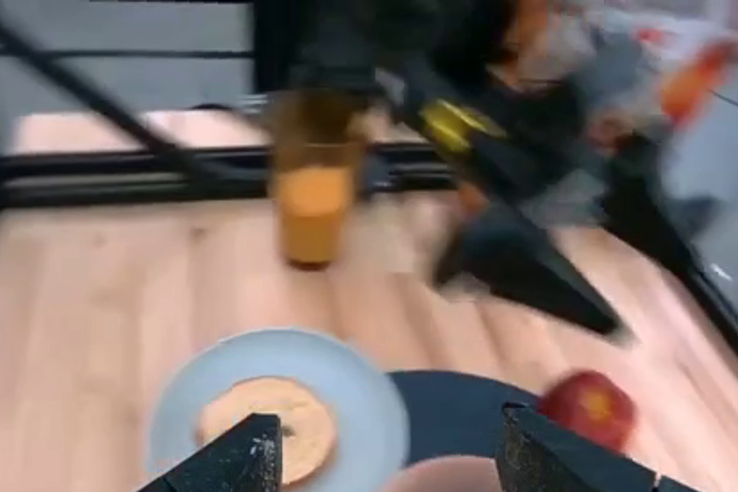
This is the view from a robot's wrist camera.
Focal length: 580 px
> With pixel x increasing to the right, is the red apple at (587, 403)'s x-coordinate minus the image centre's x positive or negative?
positive
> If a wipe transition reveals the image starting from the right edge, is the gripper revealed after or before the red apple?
after
